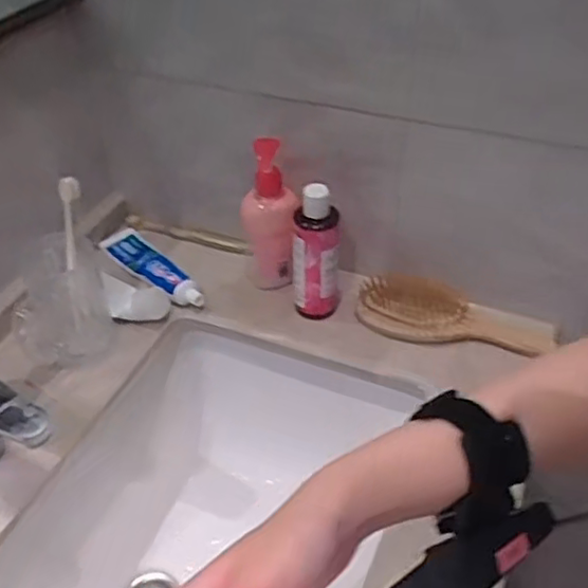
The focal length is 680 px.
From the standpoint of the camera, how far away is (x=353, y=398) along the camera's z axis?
799 mm

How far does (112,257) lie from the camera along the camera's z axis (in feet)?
2.97

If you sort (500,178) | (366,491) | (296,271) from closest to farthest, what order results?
(366,491) < (500,178) < (296,271)

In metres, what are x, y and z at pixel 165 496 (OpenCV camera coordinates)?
(-0.156, 0.245, 0.816)

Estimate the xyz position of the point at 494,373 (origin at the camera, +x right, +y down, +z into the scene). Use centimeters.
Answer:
(21.4, 8.5, 73.2)

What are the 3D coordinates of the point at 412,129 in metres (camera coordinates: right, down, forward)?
(0.122, -0.169, 0.705)

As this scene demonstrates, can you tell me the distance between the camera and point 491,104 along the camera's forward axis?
2.088 ft

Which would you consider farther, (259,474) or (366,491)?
(259,474)

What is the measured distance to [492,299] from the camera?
0.78 m

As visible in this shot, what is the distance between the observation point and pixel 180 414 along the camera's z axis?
830mm

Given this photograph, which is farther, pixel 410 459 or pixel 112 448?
pixel 112 448

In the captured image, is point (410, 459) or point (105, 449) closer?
point (410, 459)

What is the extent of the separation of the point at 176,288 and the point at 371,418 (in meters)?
0.28

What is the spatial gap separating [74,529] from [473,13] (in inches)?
29.57

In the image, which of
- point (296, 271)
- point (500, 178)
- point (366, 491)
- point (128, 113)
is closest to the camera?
point (366, 491)

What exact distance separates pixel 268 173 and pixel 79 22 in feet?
0.90

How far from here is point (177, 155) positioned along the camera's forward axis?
0.89 metres

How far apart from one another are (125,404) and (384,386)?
12.25 inches

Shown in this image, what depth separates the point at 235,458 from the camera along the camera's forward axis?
32.83 inches

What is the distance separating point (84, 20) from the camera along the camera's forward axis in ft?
2.51

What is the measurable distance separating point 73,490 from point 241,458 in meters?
0.20

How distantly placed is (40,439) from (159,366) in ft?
0.84

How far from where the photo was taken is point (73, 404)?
0.70 m
